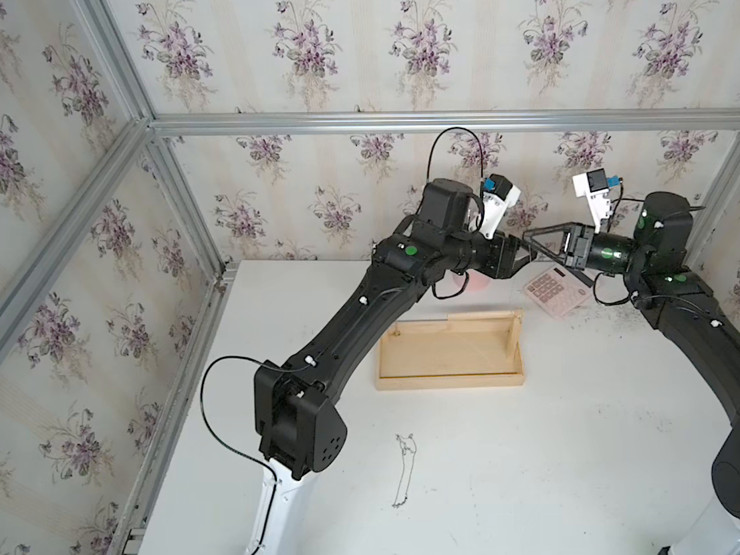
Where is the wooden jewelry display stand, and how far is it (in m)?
(484, 350), 1.067 m
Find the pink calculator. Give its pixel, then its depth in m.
(555, 290), 1.159 m
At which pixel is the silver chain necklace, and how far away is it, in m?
(408, 447), 0.922 m
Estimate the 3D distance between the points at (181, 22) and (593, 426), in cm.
103.7
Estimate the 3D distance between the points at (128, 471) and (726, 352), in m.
1.01
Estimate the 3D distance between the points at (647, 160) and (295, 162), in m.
0.77
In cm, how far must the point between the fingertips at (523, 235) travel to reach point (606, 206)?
12.6
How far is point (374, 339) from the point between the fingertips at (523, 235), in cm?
31.2
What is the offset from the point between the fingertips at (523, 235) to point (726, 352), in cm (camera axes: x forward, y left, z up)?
-21.5, -18.6, -16.2
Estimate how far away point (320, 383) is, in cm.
52.9
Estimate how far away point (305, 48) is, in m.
0.89
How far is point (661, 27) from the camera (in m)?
0.87
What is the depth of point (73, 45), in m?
0.78
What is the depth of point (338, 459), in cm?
60.1
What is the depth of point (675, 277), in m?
0.65
